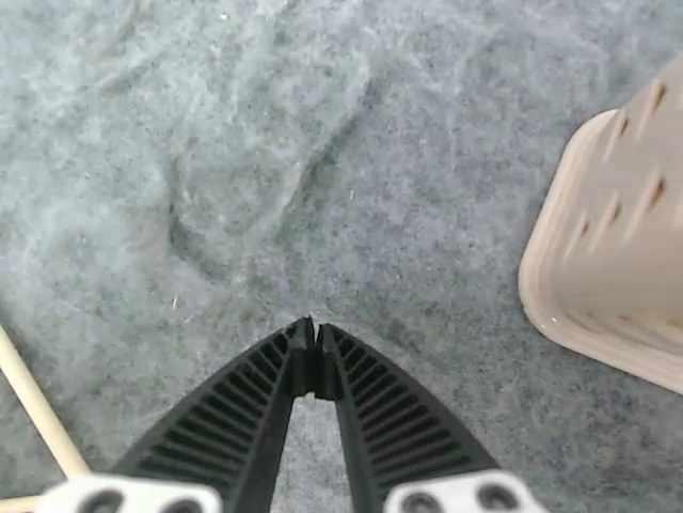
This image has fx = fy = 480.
The distance from the camera to the point at x=546, y=399 is 0.14 m.
The point at x=528, y=32 has a depth from the camera of 0.15 m.
Going straight from the point at x=437, y=341 to the point at x=132, y=34 covers 0.14 m.
Relative to the camera, the point at x=132, y=34 sits at a depth of 0.16 m.
Along the camera's viewing axis, the point at x=437, y=341 is 0.14 m out.
The point at x=368, y=118 is at a depth of 0.15 m.
